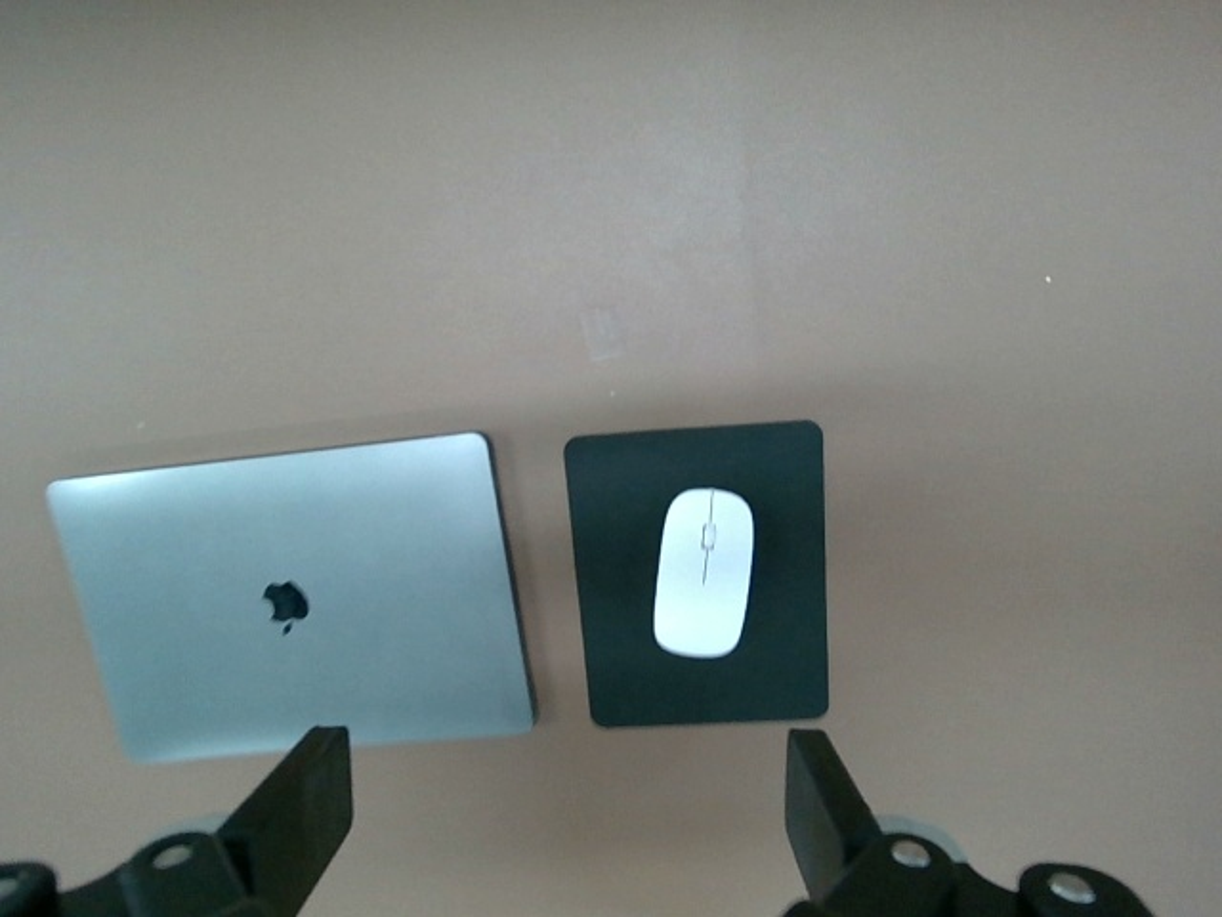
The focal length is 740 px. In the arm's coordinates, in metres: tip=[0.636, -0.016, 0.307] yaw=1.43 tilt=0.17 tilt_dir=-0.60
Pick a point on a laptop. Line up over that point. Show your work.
Laptop: pixel (287, 591)
Going straight down, the gripper lands at: (637, 446)
Offset right in the picture ~ -0.234 m
Offset up in the picture ~ -0.093 m
Picture right, in the arm's axes = (cos(yaw), sin(yaw)) = (cos(1.43), sin(1.43)) = (0.140, 0.990)
Picture up, in the arm's axes = (-sin(yaw), cos(yaw)) = (-0.990, 0.140)
Move = offset right * picture right + offset up * picture up = -0.234 * (0.140, 0.990) + (-0.093) * (-0.990, 0.140) = (0.059, -0.245) m
Target = tip + move = (0.636, -0.016) + (0.059, -0.245) = (0.695, -0.261) m
Length of the move = sqrt(0.059**2 + (-0.245)**2) = 0.252 m
Lined up already (within 0.02 m)? 0.252 >= 0.02, so no
